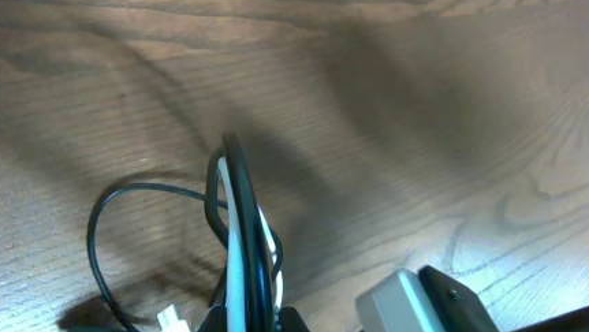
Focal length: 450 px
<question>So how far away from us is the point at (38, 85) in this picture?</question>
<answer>Roughly 208 mm.</answer>
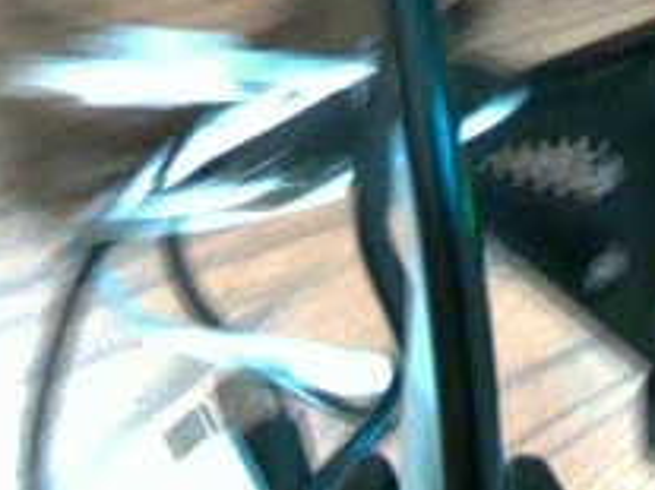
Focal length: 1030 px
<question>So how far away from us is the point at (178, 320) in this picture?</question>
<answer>Roughly 255 mm.</answer>
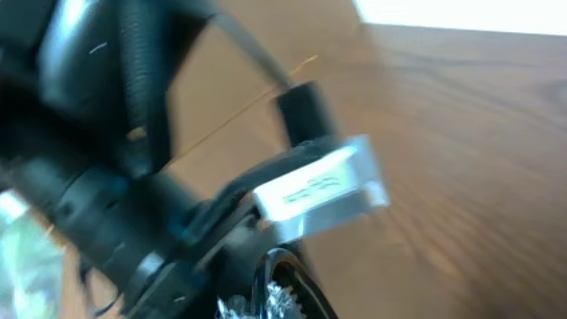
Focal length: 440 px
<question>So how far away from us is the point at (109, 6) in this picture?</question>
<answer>Roughly 143 mm.</answer>
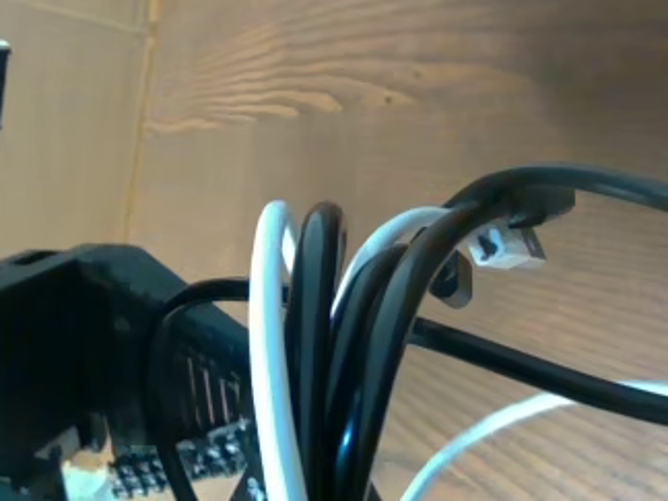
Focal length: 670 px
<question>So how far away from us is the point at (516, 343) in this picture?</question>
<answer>Roughly 289 mm.</answer>
